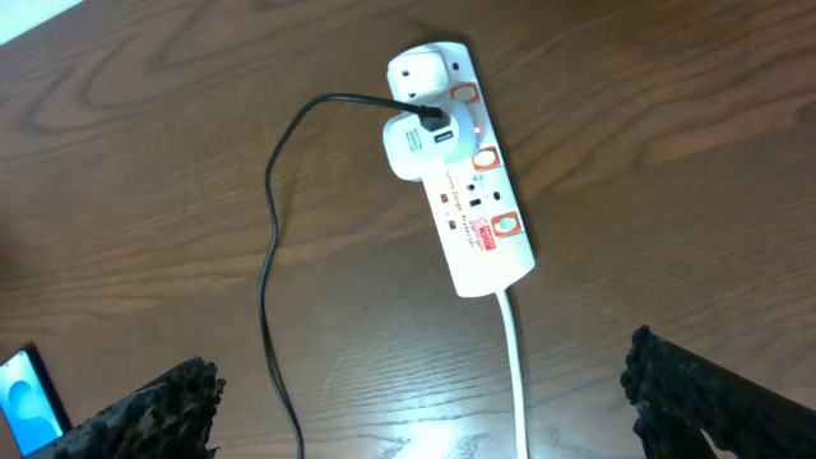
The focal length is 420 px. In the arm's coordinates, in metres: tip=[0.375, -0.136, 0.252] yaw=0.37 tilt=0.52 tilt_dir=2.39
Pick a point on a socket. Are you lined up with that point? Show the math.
Socket: at (474, 205)
Spot straight below the gripper: (479, 284)
Error right in the image ≈ -0.003 m
Error up in the image ≈ 0.061 m
Image right, in the arm's axes = (cos(yaw), sin(yaw)) = (cos(0.37), sin(0.37)) = (0.932, 0.362)
Image up, in the arm's axes = (-sin(yaw), cos(yaw)) = (-0.362, 0.932)
Move = error right × image right + error up × image up = -0.003 × (0.932, 0.362) + 0.061 × (-0.362, 0.932) = (-0.025, 0.056) m
Goal = tip + move = (0.375, -0.136) + (-0.025, 0.056) = (0.350, -0.080) m
Length of the move = √((-0.025)² + 0.056²) = 0.061 m
Lined up (within 0.02 m)? 0.061 ≥ 0.02, so no
